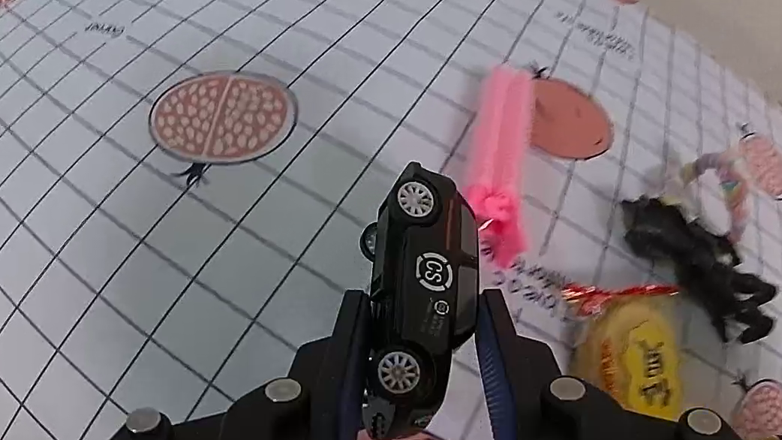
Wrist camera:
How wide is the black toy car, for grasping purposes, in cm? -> 2.7 centimetres
